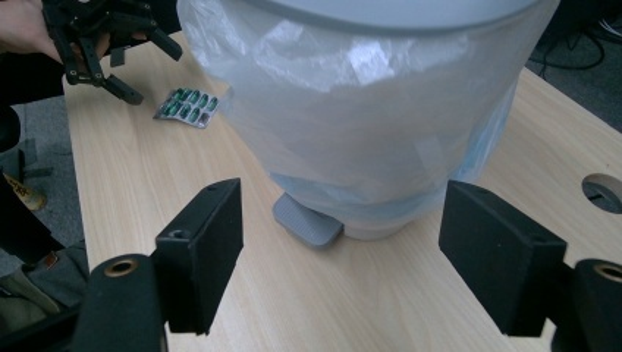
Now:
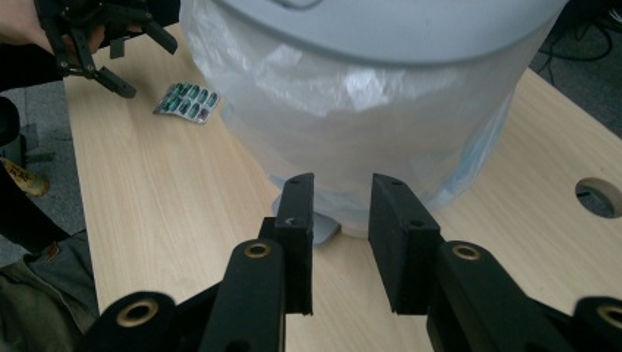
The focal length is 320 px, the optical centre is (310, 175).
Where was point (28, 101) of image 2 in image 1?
[28, 117]
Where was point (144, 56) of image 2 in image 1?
[146, 63]
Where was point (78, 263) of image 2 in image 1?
[77, 271]
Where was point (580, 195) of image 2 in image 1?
[586, 192]
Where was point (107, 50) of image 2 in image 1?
[108, 59]
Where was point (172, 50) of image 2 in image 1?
[176, 57]
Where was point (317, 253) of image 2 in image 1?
[322, 255]
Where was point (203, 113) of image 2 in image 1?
[203, 118]
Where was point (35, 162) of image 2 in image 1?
[33, 176]
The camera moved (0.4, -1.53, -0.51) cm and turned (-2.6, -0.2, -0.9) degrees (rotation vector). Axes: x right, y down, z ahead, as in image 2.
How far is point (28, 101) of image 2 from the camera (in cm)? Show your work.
Match in image 1: (28, 117)
Lens distortion: small
Without the rotation = (28, 117) rotated by (2.6, 0.2, 0.9) degrees = (28, 98)
Parallax in y = 98 - 101 = -3 px, too small to triangulate
Depth ≈ 131.0 cm
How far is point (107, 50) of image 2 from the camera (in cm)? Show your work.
Match in image 1: (108, 59)
Lens distortion: small
Without the rotation = (108, 59) rotated by (2.6, 0.2, 0.9) degrees = (108, 39)
Parallax in y = 39 - 50 = -11 px
Pixels from centre = 39 - 175 = -136 px
Depth = (focal length × move down - pixels from centre × move ahead) / parallax = (320 × (-1.53) - (-136) × (-0.51)) / (-11) = (-489.6 - 69.36) / (-11) = -558.96 / (-11) = 50.8 cm
